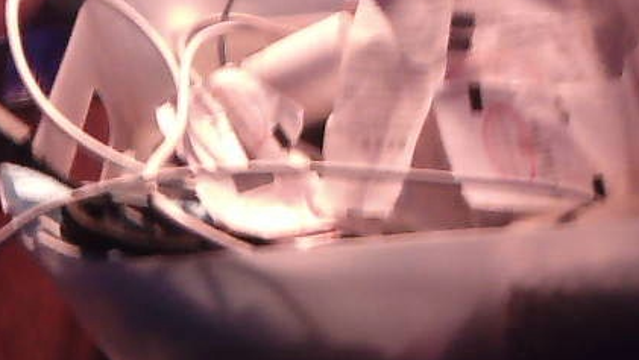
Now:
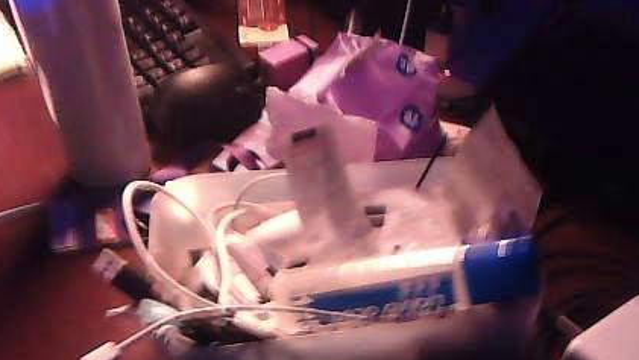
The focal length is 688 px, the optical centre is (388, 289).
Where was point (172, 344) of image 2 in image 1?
[44, 251]
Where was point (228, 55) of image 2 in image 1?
out of view
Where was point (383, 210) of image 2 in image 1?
[472, 21]
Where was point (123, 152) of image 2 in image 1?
out of view
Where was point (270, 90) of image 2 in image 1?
out of view
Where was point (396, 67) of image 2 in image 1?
out of view
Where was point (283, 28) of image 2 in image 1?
out of view
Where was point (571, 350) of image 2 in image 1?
out of view
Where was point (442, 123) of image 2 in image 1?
out of view
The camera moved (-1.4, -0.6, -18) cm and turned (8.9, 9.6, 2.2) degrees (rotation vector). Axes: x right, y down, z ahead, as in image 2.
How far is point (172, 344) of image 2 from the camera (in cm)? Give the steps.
Match in image 1: (44, 251)
Lens distortion: small
With the camera's turn undone = (44, 251) rotated by (-8.9, -9.6, -2.2) degrees = (-117, 377)
Shift in x = -117 − 172 = -289 px
Pixels from centre = -117 − 388 = -505 px
Depth = (focal length × move right − pixels from centre × move ahead) / shift = (688 × (-1.4) − (-505) × (-18)) / (-289) = (-963.2 − 9090) / (-289) = -10053.2 / (-289) = 34.8 cm
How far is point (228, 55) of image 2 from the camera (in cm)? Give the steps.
Match in image 1: out of view, so can't triangulate
Estimated depth ≈ 65.0 cm
